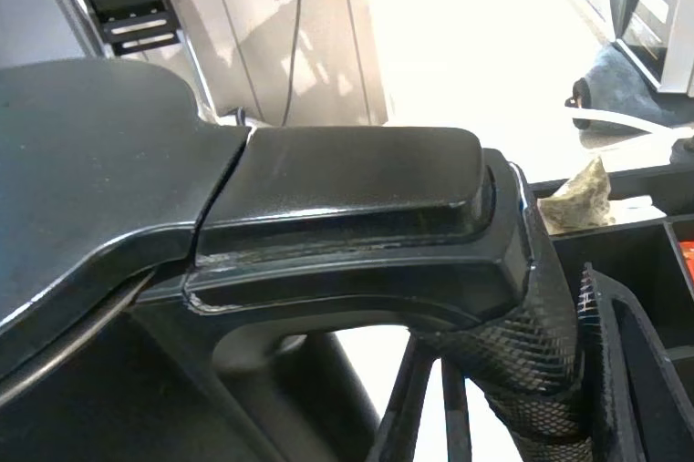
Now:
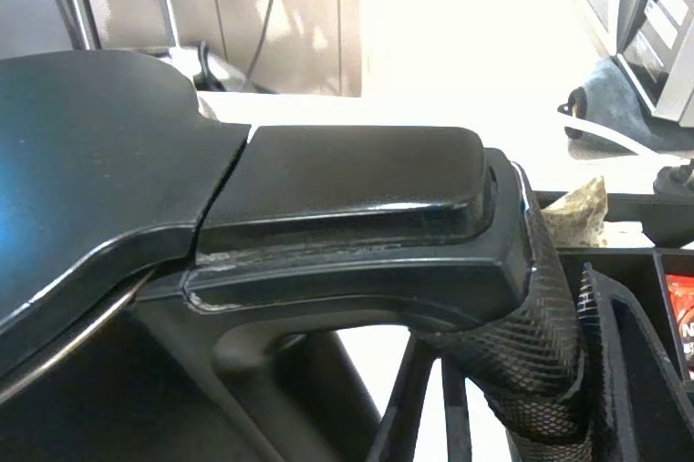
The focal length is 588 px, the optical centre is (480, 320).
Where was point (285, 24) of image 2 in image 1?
[310, 75]
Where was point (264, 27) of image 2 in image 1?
[290, 80]
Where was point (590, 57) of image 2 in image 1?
[592, 48]
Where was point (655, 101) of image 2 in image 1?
[659, 77]
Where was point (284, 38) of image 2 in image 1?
[311, 89]
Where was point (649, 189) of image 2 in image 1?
[664, 162]
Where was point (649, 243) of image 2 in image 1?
[660, 214]
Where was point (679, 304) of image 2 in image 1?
out of view
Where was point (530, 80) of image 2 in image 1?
[537, 82]
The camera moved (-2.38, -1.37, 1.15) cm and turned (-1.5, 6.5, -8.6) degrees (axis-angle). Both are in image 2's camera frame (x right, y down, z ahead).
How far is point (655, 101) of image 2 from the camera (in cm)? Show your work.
In image 1: (659, 77)
Lens distortion: small
Corrected for the turn = (659, 77) rotated by (1.5, -6.5, 8.6) degrees = (624, 91)
Parallax in x = 624 - 655 = -31 px
Pixels from centre = 624 - 480 = 144 px
Depth = (focal length * move right - pixels from centre * move ahead) / parallax = (588 * (-2.38) - 144 * 1.15) / (-31) = (-1399.44 - 165.6) / (-31) = -1565.04 / (-31) = 50.5 cm
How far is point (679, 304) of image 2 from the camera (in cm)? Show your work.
In image 1: out of view, so can't triangulate
Depth ~ 35.8 cm
